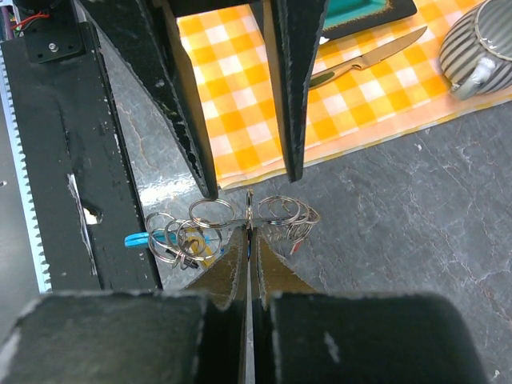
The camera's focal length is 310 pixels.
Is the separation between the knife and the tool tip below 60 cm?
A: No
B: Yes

B

